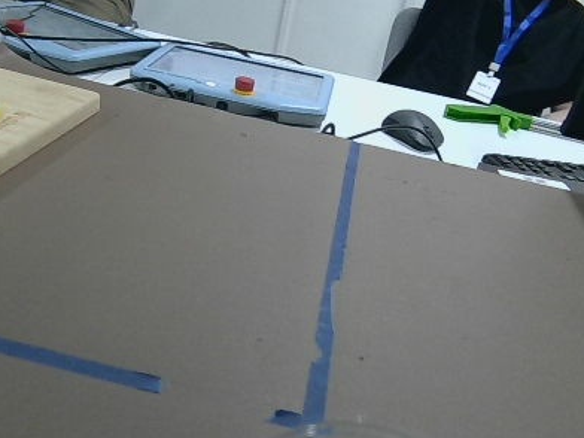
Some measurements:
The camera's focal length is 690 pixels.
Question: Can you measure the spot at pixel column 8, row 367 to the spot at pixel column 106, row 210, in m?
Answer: 0.160 m

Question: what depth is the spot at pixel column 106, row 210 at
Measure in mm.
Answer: 456 mm

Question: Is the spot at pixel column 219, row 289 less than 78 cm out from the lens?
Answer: Yes

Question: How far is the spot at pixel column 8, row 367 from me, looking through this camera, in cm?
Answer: 31.3 cm

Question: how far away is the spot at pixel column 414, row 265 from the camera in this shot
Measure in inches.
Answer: 18.7 in

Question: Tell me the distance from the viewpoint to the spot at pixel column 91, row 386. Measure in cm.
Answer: 31.3 cm

